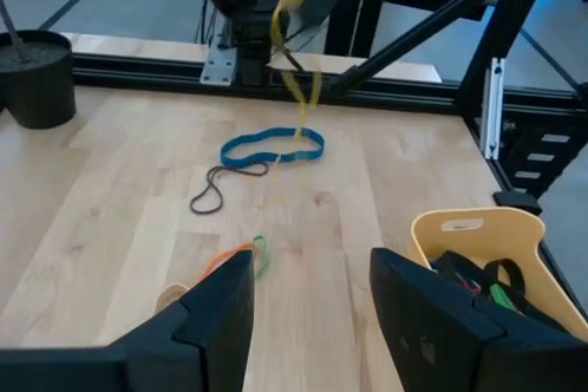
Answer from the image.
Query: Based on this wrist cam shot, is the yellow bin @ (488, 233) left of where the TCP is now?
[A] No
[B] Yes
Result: [A]
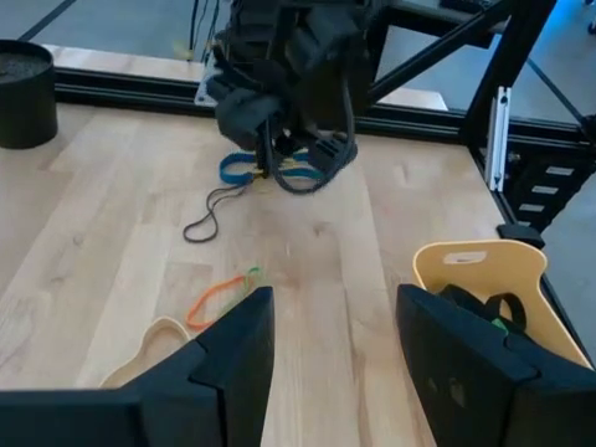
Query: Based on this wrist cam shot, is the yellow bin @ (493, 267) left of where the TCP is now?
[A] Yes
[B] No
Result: [B]
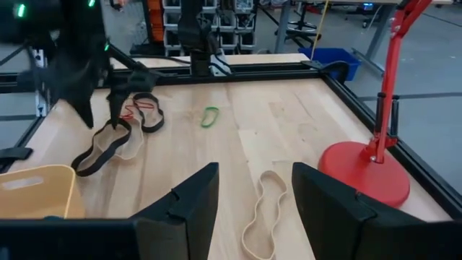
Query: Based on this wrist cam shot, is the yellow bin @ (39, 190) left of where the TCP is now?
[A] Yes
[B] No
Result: [A]
